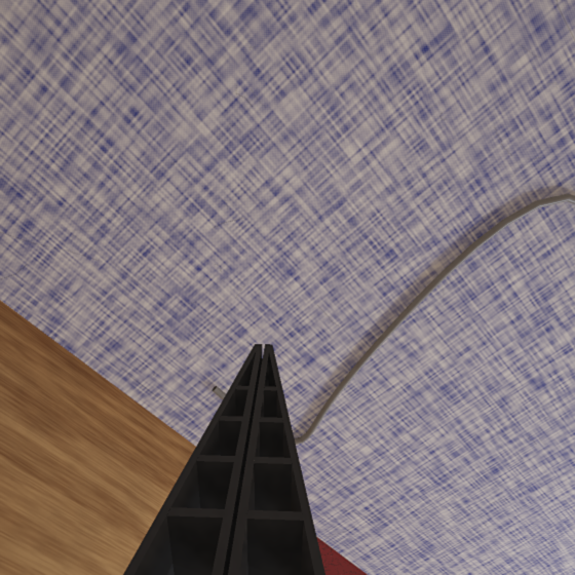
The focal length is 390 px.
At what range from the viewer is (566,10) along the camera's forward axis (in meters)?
0.171

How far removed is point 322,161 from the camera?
0.192m

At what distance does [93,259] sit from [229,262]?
70mm

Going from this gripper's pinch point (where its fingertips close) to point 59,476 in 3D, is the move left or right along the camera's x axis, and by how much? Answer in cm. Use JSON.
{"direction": "left", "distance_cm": 30.6}

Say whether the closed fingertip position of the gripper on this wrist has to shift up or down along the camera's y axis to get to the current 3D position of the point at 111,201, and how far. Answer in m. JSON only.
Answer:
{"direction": "up", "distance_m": 0.070}

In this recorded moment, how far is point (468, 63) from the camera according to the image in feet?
0.582

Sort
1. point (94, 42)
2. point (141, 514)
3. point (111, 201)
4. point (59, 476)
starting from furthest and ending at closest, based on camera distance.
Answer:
point (141, 514) → point (59, 476) → point (111, 201) → point (94, 42)

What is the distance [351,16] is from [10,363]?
66.2 cm

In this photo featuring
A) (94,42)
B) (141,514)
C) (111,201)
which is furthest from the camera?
(141,514)

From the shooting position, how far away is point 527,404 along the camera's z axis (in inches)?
10.06

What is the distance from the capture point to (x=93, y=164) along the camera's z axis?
0.188 metres

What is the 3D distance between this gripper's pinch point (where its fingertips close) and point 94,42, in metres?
0.153

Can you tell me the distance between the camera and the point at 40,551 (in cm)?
47.0

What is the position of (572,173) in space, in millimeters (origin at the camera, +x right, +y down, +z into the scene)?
(143, -58, 199)

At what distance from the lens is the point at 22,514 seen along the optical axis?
480 millimetres

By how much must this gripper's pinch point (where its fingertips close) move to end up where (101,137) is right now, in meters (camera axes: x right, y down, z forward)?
(-0.078, -0.098, 0.036)

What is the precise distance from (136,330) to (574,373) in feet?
0.880

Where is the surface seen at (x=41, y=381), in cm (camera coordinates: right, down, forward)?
(-38.6, 14.8, 62.1)

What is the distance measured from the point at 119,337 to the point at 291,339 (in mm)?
98

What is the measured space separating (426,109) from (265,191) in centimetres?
8.5

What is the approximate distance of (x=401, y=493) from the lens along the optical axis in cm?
28.3

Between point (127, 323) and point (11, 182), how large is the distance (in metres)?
0.089

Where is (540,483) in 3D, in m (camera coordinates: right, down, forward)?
(0.182, 0.141, 0.285)

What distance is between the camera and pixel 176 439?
0.768 metres

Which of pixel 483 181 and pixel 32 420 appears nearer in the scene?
pixel 483 181

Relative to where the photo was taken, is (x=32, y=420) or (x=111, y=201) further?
(x=32, y=420)

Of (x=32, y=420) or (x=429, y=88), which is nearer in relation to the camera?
(x=429, y=88)
